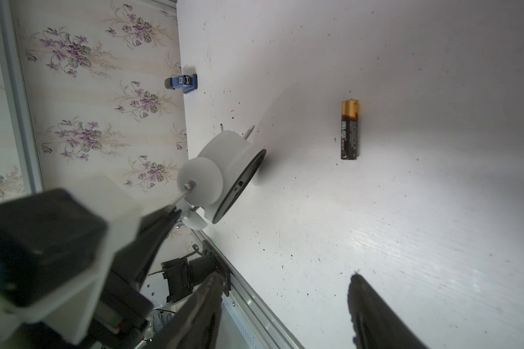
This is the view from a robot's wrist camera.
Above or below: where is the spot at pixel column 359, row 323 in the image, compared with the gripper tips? below
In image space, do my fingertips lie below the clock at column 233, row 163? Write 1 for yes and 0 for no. 1
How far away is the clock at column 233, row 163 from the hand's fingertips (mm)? 171mm
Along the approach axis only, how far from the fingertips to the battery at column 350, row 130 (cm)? 11cm
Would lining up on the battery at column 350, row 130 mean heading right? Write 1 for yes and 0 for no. 1
